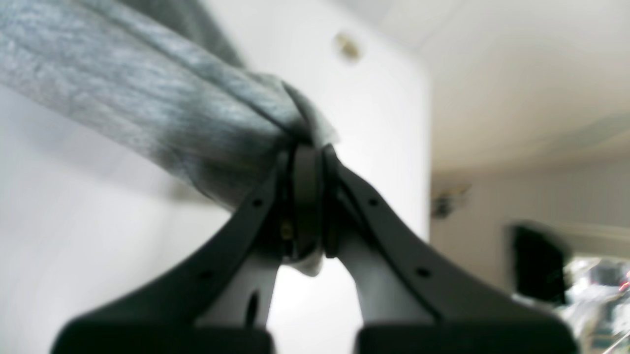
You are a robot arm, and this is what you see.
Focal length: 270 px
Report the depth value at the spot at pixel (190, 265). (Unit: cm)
Roughly 6.0 cm.

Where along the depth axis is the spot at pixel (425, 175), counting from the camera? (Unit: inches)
It's 21.5 in away.

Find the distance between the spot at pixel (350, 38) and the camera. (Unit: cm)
49.4 cm.

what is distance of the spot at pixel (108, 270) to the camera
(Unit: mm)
Depth: 258 mm.

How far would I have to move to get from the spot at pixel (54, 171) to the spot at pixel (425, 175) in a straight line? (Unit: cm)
approx 55.1 cm

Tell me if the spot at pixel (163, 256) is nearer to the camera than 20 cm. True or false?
False

